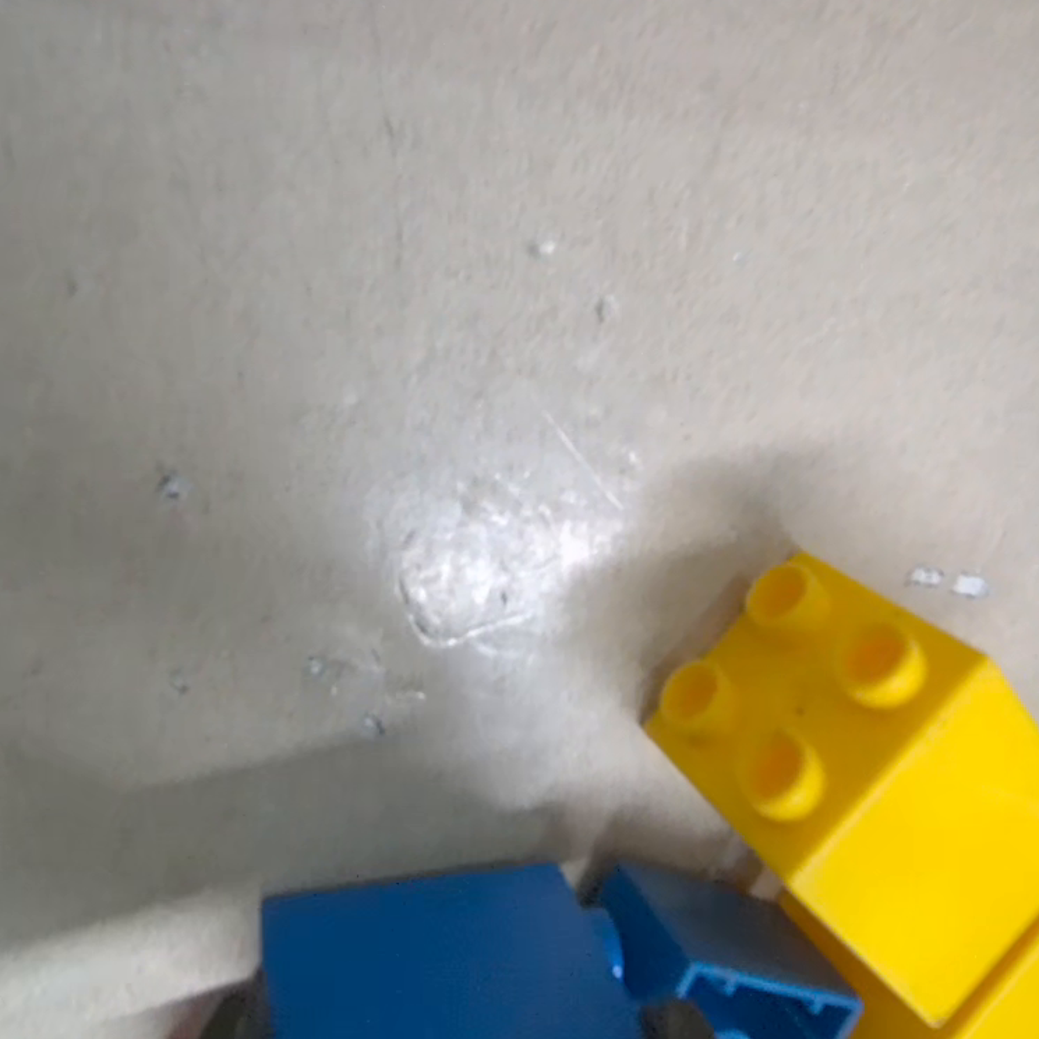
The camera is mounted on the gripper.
Is the yellow brick at <852, 737> narrow enough to go between the gripper's fingers at their full opening of 5cm? yep
Identify the direction, left or right, in which the yellow brick at <852, 737> must move to be horizontally centred in the picture. left
